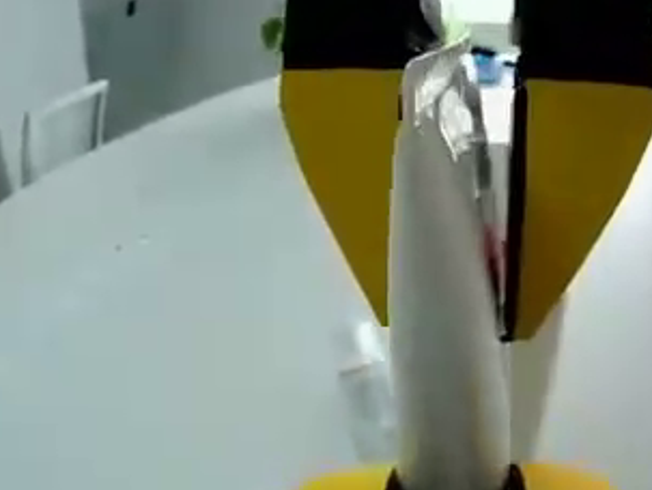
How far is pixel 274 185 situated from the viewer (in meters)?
0.555

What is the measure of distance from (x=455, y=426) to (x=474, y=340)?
18 millimetres

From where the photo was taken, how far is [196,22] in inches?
104.25

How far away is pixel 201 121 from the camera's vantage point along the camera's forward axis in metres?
1.008

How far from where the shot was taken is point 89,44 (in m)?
3.022

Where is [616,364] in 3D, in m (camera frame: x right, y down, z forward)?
(0.167, 0.072, 0.222)

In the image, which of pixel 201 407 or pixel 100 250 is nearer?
pixel 201 407

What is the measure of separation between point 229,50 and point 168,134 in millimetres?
1989

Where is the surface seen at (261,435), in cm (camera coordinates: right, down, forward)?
(-3.9, 10.1, 23.3)

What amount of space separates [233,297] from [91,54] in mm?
3614

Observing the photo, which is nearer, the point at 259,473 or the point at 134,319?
the point at 259,473

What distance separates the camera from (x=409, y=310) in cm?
6.8

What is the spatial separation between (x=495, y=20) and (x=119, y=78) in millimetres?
2666

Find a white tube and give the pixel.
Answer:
(446,323)

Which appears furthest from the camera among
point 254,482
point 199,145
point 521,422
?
point 199,145

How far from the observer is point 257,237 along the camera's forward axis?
1.442 feet

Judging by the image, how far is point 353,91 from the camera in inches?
2.76

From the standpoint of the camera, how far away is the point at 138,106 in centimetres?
312.4
